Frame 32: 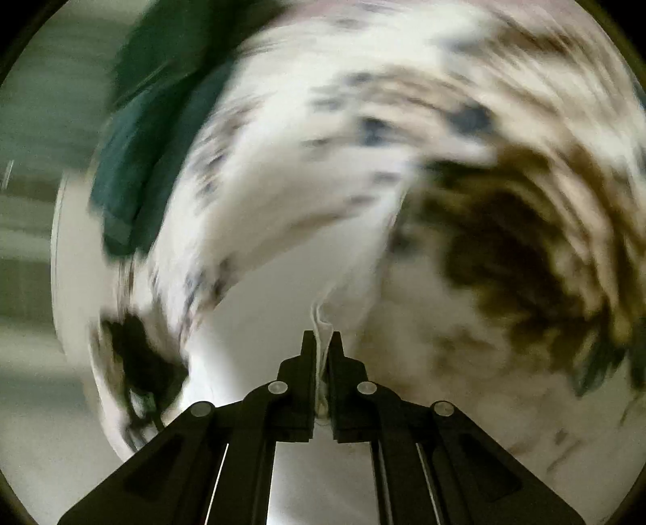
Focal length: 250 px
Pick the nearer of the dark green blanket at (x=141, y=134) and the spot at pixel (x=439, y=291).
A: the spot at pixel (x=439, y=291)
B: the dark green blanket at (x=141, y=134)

A

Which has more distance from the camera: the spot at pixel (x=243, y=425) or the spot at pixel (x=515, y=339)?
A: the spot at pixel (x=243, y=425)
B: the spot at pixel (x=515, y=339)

B

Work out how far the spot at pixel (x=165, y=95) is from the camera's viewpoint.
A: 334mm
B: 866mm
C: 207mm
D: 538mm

A

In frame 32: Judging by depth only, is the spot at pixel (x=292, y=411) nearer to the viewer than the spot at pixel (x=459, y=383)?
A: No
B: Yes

B

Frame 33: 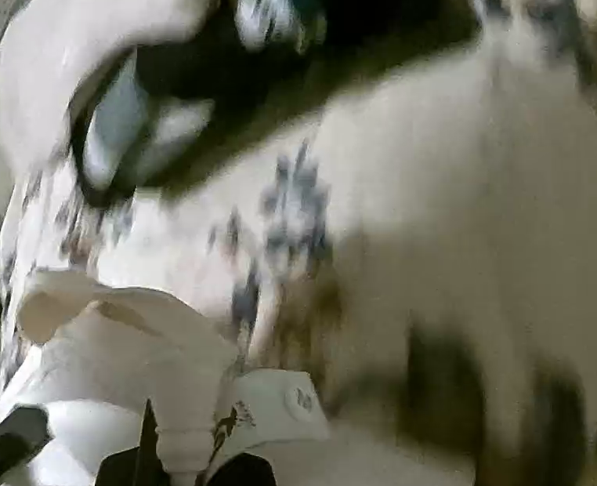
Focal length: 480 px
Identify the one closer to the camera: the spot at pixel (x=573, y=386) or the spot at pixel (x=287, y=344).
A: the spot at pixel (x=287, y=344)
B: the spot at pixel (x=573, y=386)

B

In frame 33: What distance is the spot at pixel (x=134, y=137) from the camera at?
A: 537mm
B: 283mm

B

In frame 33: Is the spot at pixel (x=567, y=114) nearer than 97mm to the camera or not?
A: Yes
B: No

B

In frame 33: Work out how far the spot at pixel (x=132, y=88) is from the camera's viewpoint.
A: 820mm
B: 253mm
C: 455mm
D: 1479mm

B

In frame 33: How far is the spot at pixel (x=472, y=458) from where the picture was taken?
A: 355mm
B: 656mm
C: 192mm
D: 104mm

C

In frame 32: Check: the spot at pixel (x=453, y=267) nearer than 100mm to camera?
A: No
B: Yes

A

